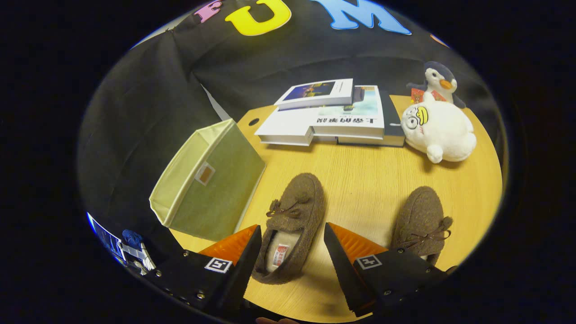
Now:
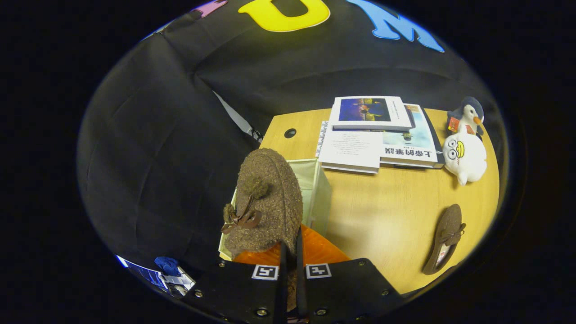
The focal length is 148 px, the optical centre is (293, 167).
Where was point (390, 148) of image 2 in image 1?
[323, 118]
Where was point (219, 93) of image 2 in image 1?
[208, 90]
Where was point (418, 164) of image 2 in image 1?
[360, 134]
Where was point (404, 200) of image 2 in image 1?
[342, 177]
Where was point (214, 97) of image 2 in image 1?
[203, 93]
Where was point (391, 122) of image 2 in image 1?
[329, 95]
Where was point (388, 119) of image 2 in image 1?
[327, 93]
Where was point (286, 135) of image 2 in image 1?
[250, 123]
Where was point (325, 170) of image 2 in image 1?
[265, 146]
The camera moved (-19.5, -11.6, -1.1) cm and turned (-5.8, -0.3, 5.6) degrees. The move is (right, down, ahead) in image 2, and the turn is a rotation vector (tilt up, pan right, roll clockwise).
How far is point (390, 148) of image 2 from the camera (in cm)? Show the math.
In image 1: (323, 118)
Lens distortion: too large to triangulate
Depth ~ 32.7 cm
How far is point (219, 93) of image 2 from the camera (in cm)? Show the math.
In image 1: (208, 90)
Lens distortion: too large to triangulate
Depth ~ 71.5 cm
